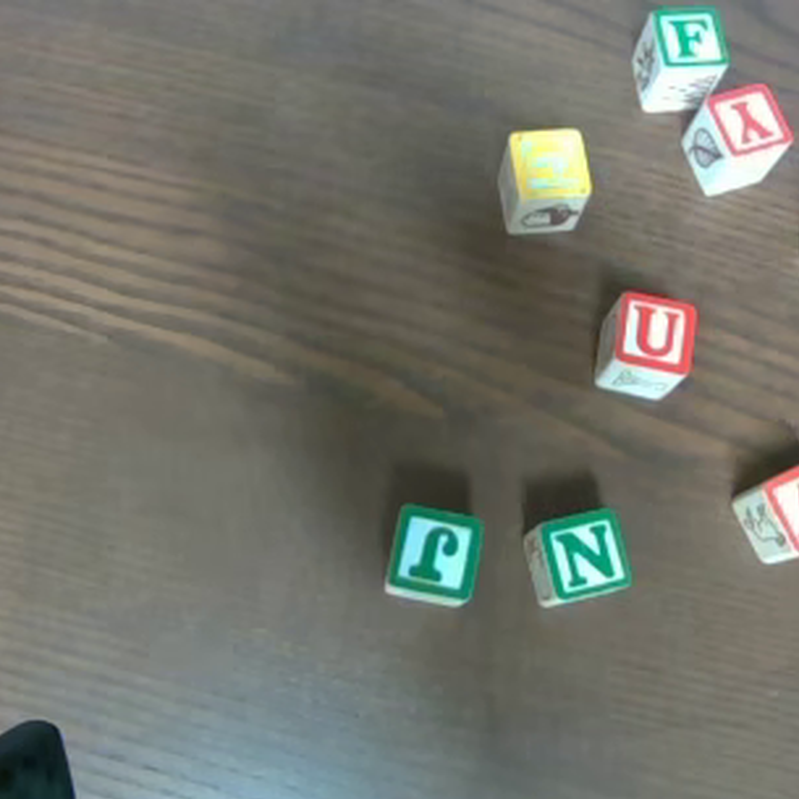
> Is the width of the yellow-topped cube @ <543, 182> small enough for fingers that open to 0.02 m? Write 1 for yes and 0 for no.
0
> Right or left? Which way must the yellow-topped cube @ <543, 182> be moved for it to appear horizontally centred in the photo?
left
